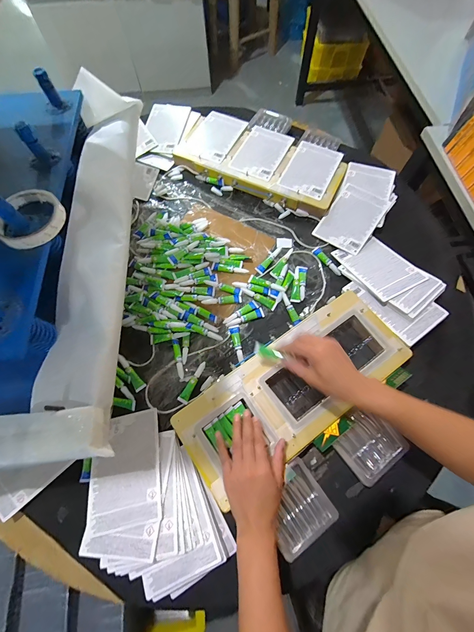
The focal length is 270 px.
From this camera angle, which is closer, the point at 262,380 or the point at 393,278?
the point at 262,380

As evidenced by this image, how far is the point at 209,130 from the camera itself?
0.737 meters

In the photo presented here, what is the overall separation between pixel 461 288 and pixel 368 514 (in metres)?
0.499

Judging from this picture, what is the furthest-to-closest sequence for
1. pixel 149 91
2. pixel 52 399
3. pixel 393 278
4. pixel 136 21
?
1. pixel 149 91
2. pixel 136 21
3. pixel 393 278
4. pixel 52 399

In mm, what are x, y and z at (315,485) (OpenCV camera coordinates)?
(126, 273, 435)

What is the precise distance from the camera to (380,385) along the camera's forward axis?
0.375 meters

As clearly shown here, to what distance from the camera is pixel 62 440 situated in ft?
1.120

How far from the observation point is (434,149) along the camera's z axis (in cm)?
76.7

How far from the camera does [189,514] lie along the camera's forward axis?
41.8 centimetres

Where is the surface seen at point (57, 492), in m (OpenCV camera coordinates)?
(-0.303, 0.297, 0.457)

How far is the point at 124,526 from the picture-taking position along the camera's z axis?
1.321 ft

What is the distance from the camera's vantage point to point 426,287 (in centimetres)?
54.5

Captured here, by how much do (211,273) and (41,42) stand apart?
2.306 m

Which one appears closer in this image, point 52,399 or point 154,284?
point 52,399

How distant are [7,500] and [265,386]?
18.07 inches

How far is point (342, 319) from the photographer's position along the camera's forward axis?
525 millimetres

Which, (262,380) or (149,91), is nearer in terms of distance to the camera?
(262,380)

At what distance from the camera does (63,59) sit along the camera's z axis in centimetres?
180.4

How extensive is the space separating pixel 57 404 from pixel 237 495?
273 millimetres

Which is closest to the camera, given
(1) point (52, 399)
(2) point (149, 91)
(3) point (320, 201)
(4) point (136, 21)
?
(1) point (52, 399)

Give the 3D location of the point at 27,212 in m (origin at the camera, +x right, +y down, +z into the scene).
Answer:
(-0.294, -0.146, 0.380)

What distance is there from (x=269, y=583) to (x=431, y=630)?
0.177 metres

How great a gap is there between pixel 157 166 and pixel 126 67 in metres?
1.880
